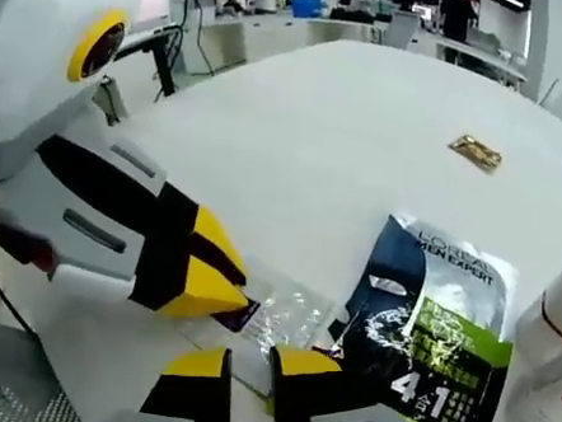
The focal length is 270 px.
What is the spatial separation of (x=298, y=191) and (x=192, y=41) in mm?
3758

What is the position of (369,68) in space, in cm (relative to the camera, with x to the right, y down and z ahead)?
(20.8, -32.7, 53.3)

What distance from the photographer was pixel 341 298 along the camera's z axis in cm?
14.6

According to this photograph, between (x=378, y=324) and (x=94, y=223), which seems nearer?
(x=94, y=223)

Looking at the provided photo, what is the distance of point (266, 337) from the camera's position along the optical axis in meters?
0.13

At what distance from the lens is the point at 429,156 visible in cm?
25.4

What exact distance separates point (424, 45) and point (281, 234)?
7.478 feet

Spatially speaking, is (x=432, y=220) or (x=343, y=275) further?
(x=432, y=220)

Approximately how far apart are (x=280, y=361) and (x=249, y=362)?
0.04 meters

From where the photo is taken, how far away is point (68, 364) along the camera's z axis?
0.356 feet

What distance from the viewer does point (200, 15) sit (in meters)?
2.80

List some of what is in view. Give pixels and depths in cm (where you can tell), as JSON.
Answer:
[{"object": "small gold packet", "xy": [477, 153], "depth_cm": 26.4}, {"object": "crumpled clear plastic wrapper", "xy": [287, 305]}]

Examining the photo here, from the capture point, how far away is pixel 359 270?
160 mm

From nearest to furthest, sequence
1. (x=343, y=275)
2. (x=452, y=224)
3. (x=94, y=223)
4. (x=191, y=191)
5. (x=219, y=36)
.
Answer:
1. (x=94, y=223)
2. (x=343, y=275)
3. (x=452, y=224)
4. (x=191, y=191)
5. (x=219, y=36)

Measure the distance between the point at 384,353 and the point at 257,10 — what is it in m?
4.85

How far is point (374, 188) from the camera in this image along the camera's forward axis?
0.22 meters

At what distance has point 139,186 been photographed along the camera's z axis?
112 millimetres

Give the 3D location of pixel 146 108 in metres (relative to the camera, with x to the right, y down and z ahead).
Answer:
(-0.231, -0.187, 0.411)
